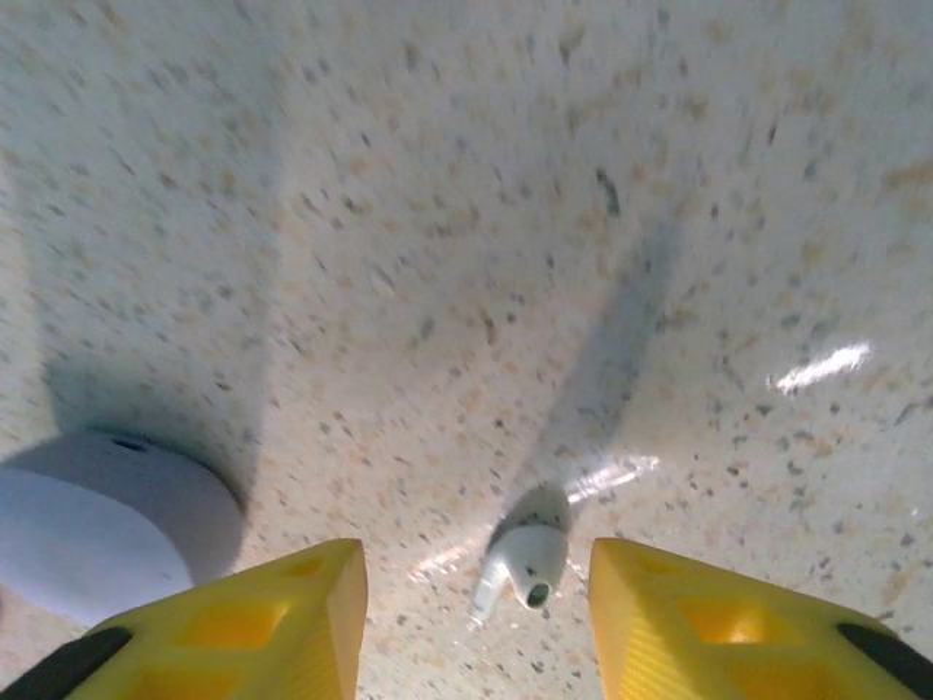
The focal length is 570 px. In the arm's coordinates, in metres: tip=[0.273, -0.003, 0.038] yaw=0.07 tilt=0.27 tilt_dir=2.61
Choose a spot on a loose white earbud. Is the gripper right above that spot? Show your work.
Loose white earbud: at (525, 562)
Going straight down, the gripper lands at: (507, 479)
Error right in the picture ≈ 0.005 m
Error up in the picture ≈ -0.014 m
Picture right, in the arm's axes = (cos(yaw), sin(yaw)) = (cos(0.07), sin(0.07)) = (0.998, 0.070)
Picture up, in the arm's axes = (-sin(yaw), cos(yaw)) = (-0.070, 0.998)
Move = error right × picture right + error up × picture up = 0.005 × (0.998, 0.070) + (-0.014) × (-0.070, 0.998) = (0.006, -0.014) m
Target = tip + move = (0.273, -0.003) + (0.006, -0.014) = (0.279, -0.017) m
Distance to move = √(0.006² + (-0.014)²) = 0.015 m
Lined up (within 0.02 m)? 0.015 < 0.02, so yes
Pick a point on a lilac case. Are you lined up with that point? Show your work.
Lilac case: at (102, 533)
Going straight down, the gripper lands at: (507, 479)
Error right in the picture ≈ -0.081 m
Error up in the picture ≈ -0.007 m
Picture right, in the arm's axes = (cos(yaw), sin(yaw)) = (cos(0.07), sin(0.07)) = (0.998, 0.070)
Picture up, in the arm's axes = (-sin(yaw), cos(yaw)) = (-0.070, 0.998)
Move = error right × picture right + error up × picture up = -0.081 × (0.998, 0.070) + (-0.007) × (-0.070, 0.998) = (-0.080, -0.013) m
Target = tip + move = (0.273, -0.003) + (-0.080, -0.013) = (0.193, -0.016) m
Distance to move = √((-0.080)² + (-0.013)²) = 0.081 m
Lined up (within 0.02 m)? 0.081 ≥ 0.02, so no
